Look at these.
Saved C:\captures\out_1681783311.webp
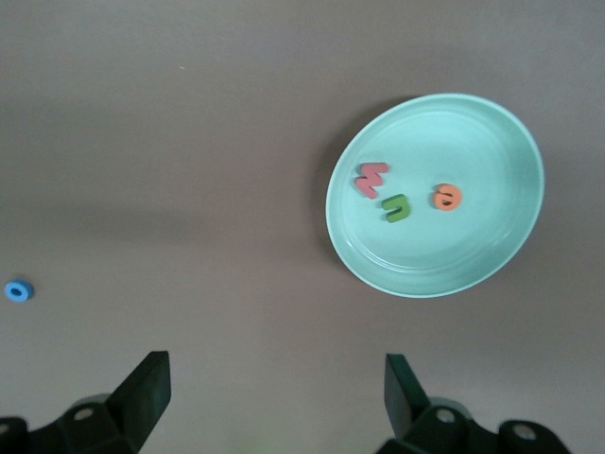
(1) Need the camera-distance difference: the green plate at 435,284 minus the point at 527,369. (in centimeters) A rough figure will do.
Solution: Approximately -7cm.
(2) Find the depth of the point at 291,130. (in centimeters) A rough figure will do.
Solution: Approximately 34cm.
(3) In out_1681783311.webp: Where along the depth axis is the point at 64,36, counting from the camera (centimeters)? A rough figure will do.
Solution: Approximately 31cm.
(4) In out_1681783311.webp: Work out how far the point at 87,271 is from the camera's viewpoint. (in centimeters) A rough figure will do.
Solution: Approximately 40cm.
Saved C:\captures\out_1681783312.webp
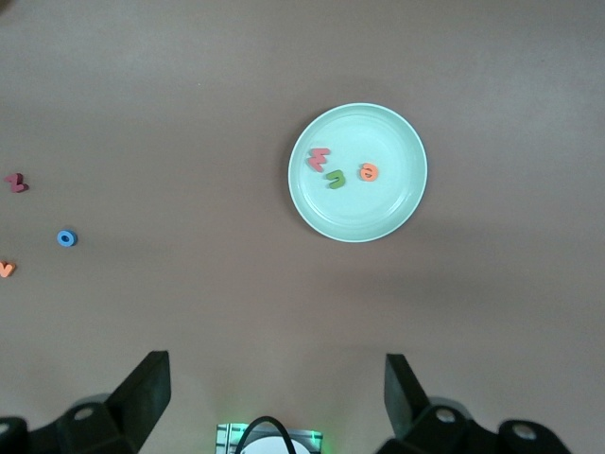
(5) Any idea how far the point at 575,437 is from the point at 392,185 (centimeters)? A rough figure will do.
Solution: Approximately 61cm.
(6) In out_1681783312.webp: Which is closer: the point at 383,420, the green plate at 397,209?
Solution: The green plate at 397,209.
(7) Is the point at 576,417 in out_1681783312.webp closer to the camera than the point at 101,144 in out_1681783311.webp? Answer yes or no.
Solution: No.
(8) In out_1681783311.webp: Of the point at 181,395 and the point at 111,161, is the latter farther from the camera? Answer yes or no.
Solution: No.
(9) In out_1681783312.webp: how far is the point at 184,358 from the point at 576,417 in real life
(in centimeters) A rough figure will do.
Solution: Approximately 73cm.
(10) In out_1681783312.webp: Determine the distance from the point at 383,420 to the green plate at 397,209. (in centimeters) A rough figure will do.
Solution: Approximately 40cm.
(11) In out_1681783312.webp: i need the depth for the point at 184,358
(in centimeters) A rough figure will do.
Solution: Approximately 63cm.
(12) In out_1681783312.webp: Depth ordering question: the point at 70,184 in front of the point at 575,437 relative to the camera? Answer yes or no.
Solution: Yes.
